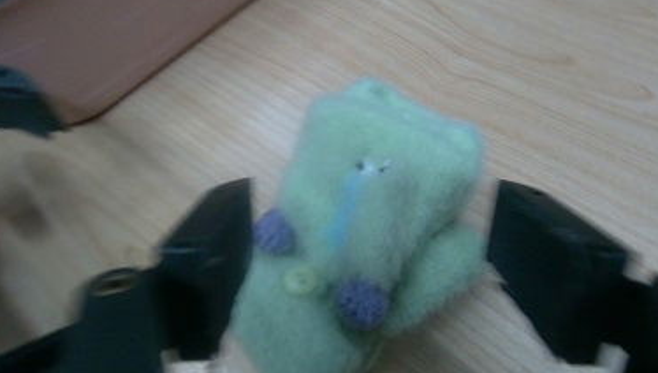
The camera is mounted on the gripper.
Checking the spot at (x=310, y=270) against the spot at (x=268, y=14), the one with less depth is the spot at (x=310, y=270).
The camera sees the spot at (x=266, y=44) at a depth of 23 cm.
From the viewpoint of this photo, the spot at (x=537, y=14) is 23 cm away.
